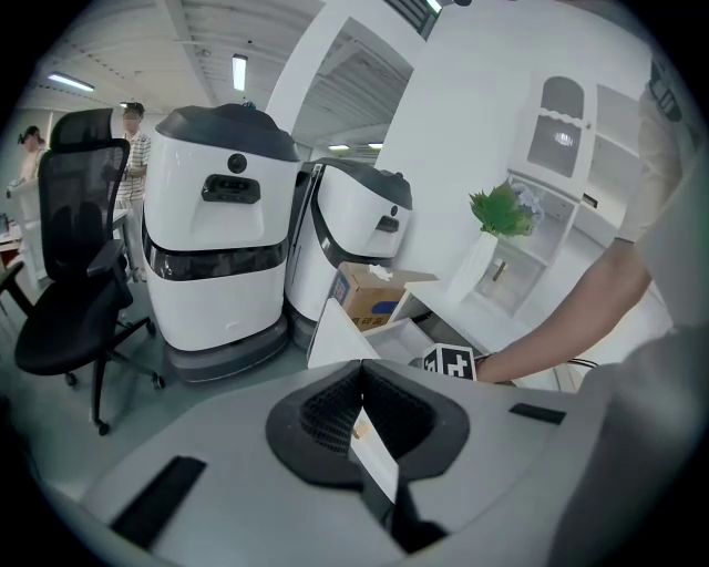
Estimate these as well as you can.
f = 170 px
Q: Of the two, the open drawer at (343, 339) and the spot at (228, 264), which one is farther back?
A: spot at (228, 264)
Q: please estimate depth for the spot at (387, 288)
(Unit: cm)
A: 55.9
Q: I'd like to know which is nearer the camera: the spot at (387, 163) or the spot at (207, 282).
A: spot at (207, 282)
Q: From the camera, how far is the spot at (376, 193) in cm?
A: 65.3
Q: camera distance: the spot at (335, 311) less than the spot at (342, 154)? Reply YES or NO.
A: YES
